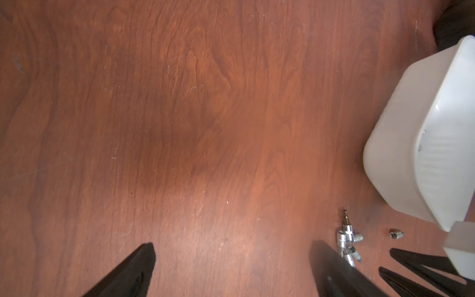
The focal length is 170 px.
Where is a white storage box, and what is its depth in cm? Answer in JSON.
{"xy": [413, 187], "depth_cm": 19.6}
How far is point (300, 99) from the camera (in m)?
0.208
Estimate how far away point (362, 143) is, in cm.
25.2
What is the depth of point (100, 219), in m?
0.136
